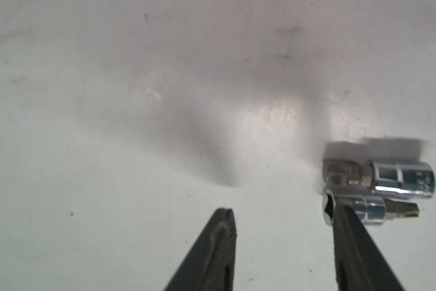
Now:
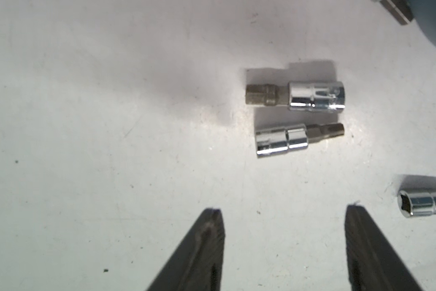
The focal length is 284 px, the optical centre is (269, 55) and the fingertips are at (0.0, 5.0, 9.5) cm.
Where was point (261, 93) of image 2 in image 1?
[344, 174]
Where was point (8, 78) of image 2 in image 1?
[73, 139]
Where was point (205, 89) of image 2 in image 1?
[279, 159]
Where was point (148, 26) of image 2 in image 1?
[229, 97]
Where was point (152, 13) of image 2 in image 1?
[236, 84]
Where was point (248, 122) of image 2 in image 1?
[318, 192]
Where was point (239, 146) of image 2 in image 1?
[303, 213]
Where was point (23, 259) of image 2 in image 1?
out of view
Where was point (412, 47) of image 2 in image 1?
out of view
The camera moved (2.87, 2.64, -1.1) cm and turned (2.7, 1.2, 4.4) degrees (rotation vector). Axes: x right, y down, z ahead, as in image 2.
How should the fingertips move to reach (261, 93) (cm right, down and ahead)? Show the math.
Match in image 1: (344, 174)
Lens distortion: small
With the camera's turn undone = (344, 174) rotated by (-2.7, -1.2, -4.4) degrees = (349, 183)
Disparity in y = 183 - 93 = 90 px
Pixels from centre = 183 - 55 = 128 px
Depth = (focal length × move down - pixels from centre × move ahead) / disparity = (284 × 2.64 - 128 × (-1.1)) / 90 = (749.76 - (-140.8)) / 90 = 890.56 / 90 = 9.9 cm
Right of the camera = (x - centre x) × depth / focal length = (261 - 269) × 9.9 / 284 = -0.3 cm
Down from the camera = (y - centre y) × depth / focal length = (93 - 55) × 9.9 / 284 = 1.3 cm
From the fingertips = (right, down, depth) - fingertips = (-0.3, 1.3, 9.9) - (0.0, 5.0, 9.5) = (-0.3, -3.7, 0.4) cm
Between the fingers? no
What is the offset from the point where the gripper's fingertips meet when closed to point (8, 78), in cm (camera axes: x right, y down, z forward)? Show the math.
Match in image 1: (73, 139)
Lens distortion: small
With the camera's turn undone = (73, 139) rotated by (-2.7, -1.2, -4.4) degrees = (69, 171)
Disparity in y = 171 - 78 = 93 px
Pixels from centre = 171 - 55 = 116 px
Depth = (focal length × move down - pixels from centre × move ahead) / disparity = (284 × 2.64 - 116 × (-1.1)) / 93 = (749.76 - (-127.6)) / 93 = 877.36 / 93 = 9.4 cm
Right of the camera = (x - centre x) × depth / focal length = (8 - 269) × 9.4 / 284 = -8.6 cm
Down from the camera = (y - centre y) × depth / focal length = (78 - 55) × 9.4 / 284 = 0.8 cm
From the fingertips = (right, down, depth) - fingertips = (-8.6, 0.8, 9.4) - (0.0, 5.0, 9.5) = (-8.6, -4.2, -0.1) cm
Between the fingers? no
